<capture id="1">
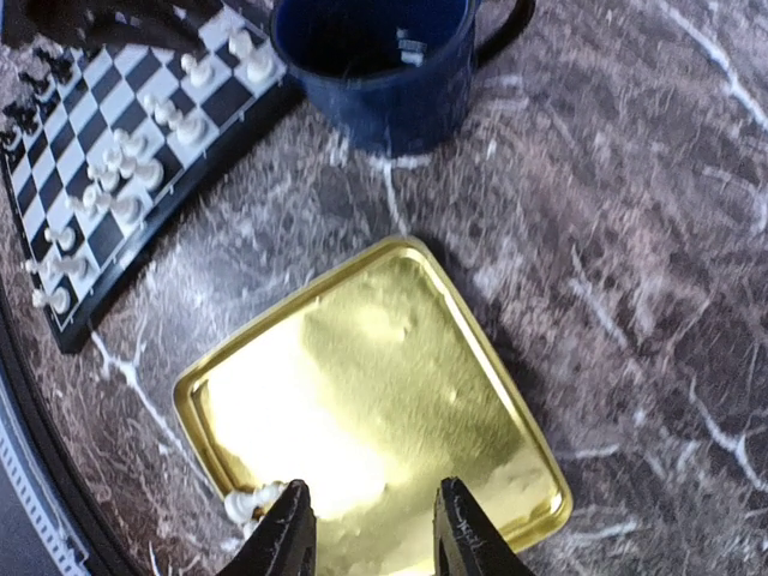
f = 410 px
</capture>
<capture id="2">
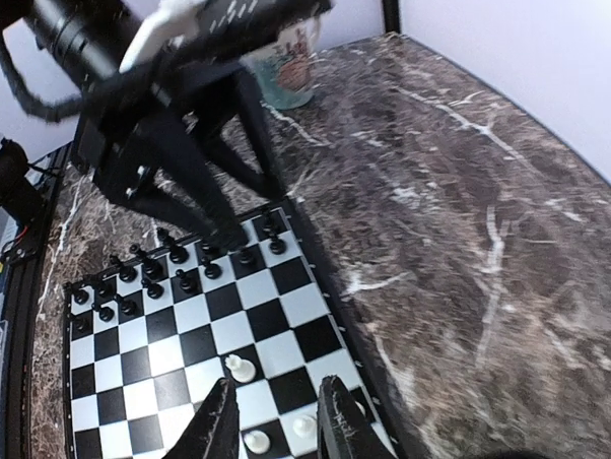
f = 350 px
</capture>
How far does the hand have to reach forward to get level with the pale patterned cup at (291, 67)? Around 430 mm
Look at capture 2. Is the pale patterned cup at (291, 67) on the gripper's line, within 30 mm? Nope
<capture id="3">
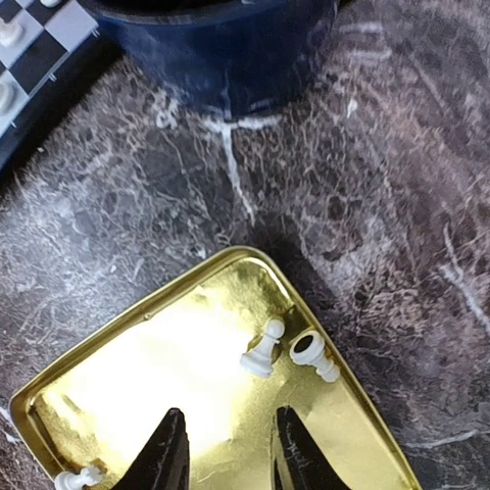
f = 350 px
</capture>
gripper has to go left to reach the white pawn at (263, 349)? Nope
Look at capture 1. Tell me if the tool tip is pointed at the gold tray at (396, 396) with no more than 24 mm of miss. Nope
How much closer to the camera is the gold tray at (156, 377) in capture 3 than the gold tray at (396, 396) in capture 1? 52 mm
